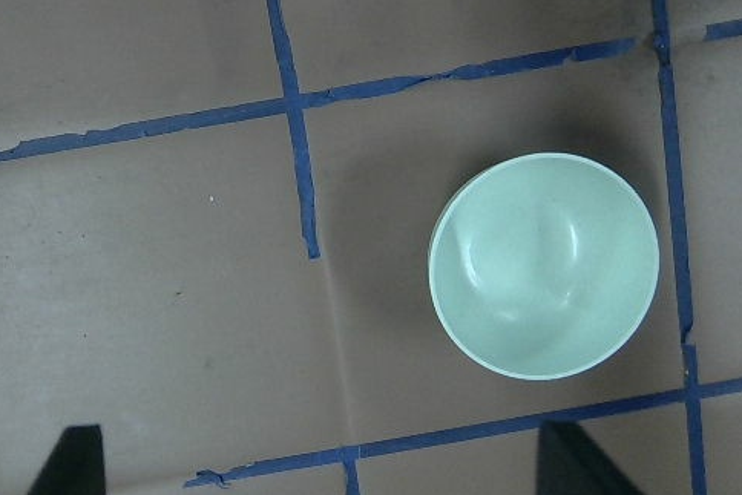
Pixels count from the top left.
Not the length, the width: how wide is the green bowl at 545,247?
13.1 cm.

